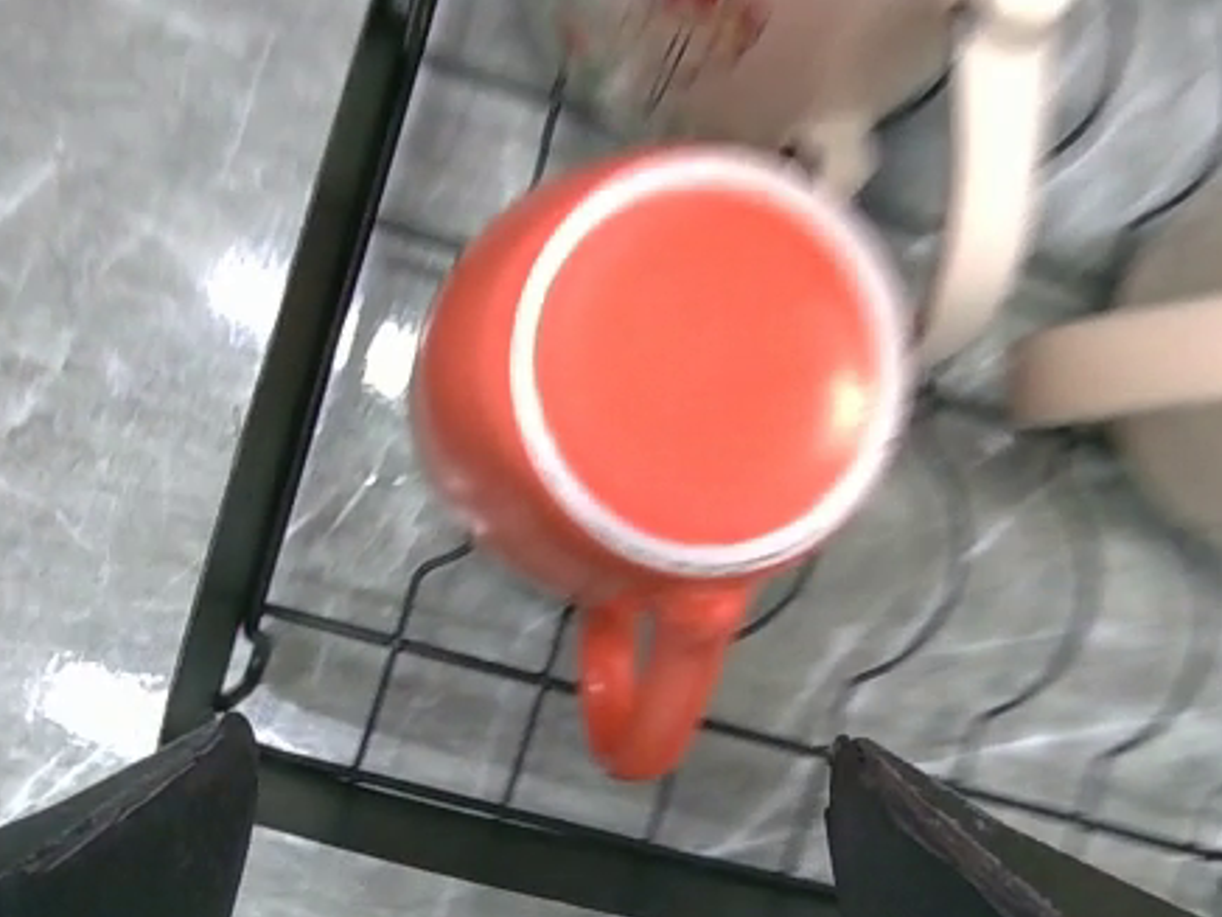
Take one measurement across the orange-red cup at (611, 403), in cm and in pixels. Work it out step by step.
Actual span ≈ 6.7 cm
Edges: (443, 284), (816, 548)
Apparent span = sqrt((816 - 443)^2 + (548 - 284)^2) = 457 px
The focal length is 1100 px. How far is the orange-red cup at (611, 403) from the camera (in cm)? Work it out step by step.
Depth = focal length * actual span / apparent span = 1100 * 6.7 / 457 = 16.1 cm
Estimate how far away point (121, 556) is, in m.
0.27
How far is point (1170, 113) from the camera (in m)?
0.28
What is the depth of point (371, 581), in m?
0.27
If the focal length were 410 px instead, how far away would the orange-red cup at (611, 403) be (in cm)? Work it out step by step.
Depth = focal length * actual span / apparent span = 410 * 6.7 / 457 = 6.0 cm
